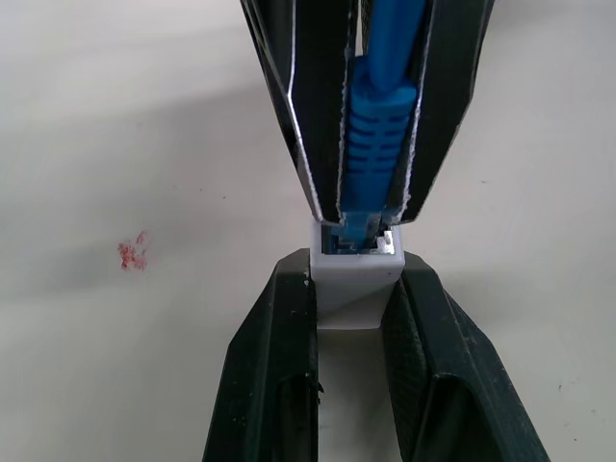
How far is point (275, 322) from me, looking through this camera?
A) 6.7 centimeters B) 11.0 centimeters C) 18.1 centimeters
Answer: A)
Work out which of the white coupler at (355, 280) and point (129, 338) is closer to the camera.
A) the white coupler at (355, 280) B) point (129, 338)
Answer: A)
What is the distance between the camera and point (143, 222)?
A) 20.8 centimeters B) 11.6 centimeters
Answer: B)
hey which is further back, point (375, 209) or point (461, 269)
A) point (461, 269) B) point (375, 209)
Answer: A)
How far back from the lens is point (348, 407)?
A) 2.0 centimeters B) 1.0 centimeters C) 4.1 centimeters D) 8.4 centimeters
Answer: D)
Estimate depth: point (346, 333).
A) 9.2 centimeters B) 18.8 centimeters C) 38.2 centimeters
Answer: A)
